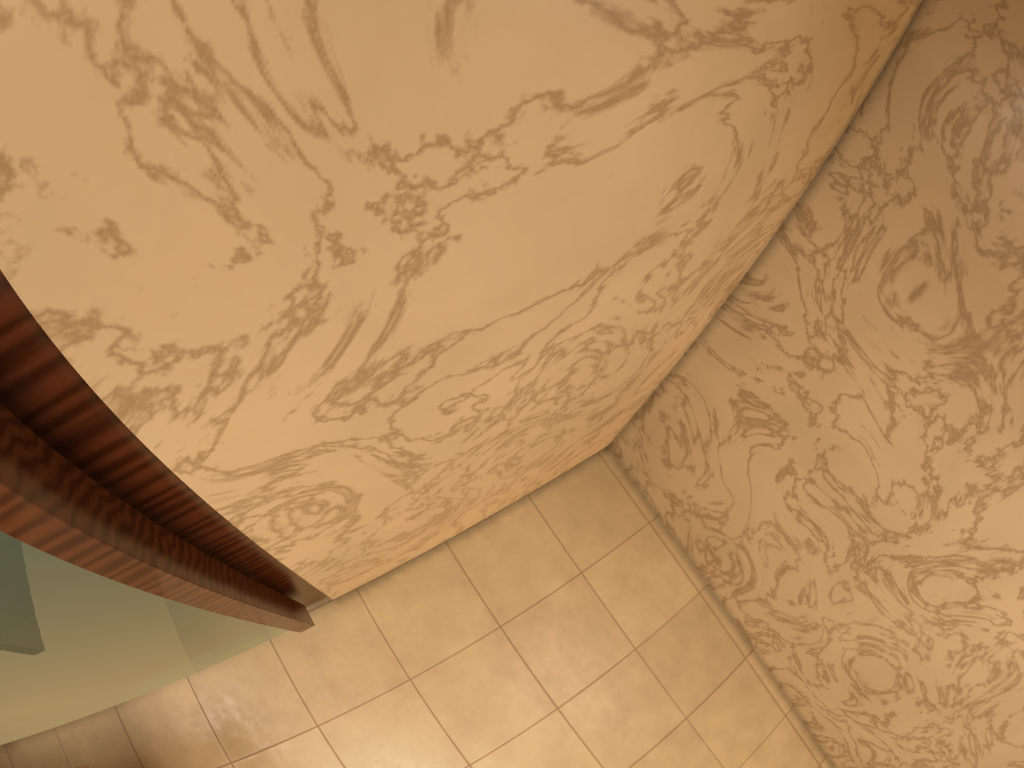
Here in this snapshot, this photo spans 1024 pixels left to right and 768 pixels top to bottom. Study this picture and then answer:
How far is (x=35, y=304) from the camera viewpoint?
0.727ft

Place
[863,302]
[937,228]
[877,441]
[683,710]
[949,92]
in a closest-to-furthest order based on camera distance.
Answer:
[949,92]
[937,228]
[863,302]
[877,441]
[683,710]

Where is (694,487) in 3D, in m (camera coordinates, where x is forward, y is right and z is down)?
(1.759, 0.715, 0.406)

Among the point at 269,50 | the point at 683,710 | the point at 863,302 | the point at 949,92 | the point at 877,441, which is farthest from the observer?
the point at 683,710

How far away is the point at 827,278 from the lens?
1009mm

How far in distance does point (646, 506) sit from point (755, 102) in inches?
70.78

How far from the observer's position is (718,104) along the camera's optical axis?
20.05 inches

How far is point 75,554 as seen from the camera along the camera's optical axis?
0.325 m

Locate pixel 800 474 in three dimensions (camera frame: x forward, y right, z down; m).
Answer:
(1.296, 0.902, 0.283)

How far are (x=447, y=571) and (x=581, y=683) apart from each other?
690 mm

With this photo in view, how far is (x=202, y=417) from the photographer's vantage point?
1.451ft

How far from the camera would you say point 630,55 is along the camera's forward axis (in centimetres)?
37.5

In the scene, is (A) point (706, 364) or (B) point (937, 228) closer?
(B) point (937, 228)

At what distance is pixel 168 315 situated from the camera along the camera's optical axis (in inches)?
12.67

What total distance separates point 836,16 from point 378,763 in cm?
228.9

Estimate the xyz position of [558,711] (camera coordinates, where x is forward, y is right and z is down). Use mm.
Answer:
(1516, 176, 1237)

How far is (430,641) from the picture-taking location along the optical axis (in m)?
1.584

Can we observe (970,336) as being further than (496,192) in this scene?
Yes

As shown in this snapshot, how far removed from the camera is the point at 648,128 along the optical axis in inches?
19.09

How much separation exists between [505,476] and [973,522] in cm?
139.3

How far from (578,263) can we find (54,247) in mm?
607

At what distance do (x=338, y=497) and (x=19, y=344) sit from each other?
64.6 centimetres

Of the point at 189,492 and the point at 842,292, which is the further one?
the point at 842,292
